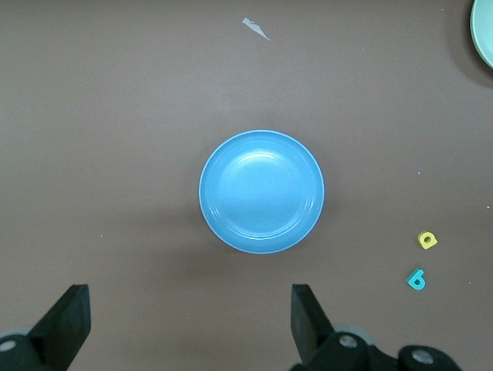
- the blue plate at (261, 182) left or right of hand: right
- estimated depth of the blue plate at (261, 182): 55.9 centimetres
